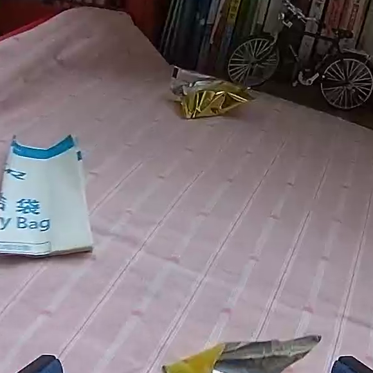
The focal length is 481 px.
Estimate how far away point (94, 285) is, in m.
0.272
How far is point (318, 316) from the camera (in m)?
0.281
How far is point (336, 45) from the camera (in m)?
0.477
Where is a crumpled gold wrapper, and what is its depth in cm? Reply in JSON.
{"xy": [212, 102], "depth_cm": 43.3}
